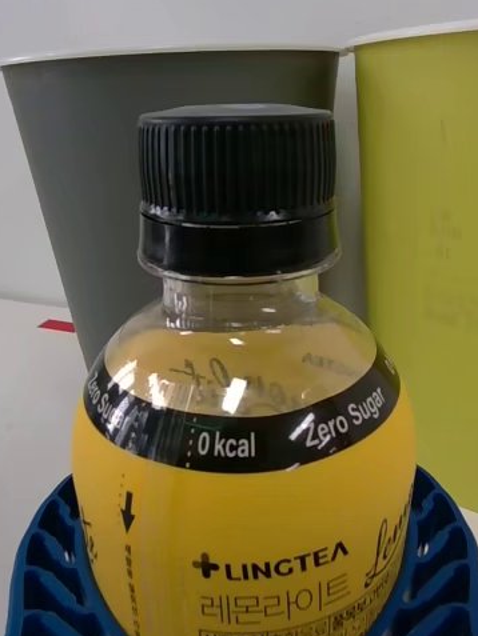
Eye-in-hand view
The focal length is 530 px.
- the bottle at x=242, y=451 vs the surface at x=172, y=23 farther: the surface at x=172, y=23
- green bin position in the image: x=475, y=263
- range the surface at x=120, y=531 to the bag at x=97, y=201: not in this picture
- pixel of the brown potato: not found
